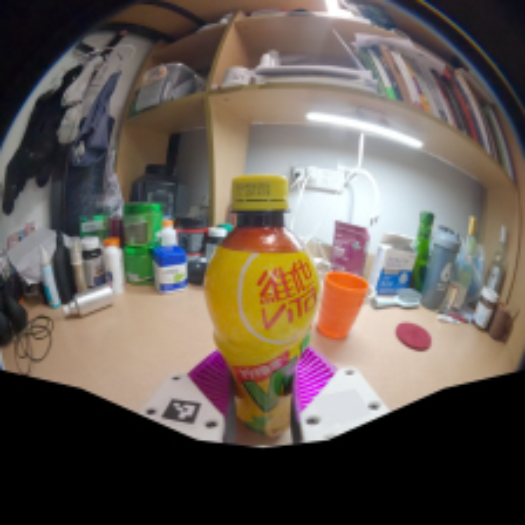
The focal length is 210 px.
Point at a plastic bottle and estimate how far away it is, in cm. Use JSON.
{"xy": [266, 317], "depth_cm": 7.7}
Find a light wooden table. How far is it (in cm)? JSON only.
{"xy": [130, 352], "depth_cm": 21.0}
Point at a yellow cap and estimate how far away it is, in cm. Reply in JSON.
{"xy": [258, 193], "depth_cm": 7.9}
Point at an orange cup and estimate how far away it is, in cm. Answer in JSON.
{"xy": [343, 303], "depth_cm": 27.9}
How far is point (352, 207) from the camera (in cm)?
66.9
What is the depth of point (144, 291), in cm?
37.0
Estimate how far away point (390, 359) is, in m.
0.25
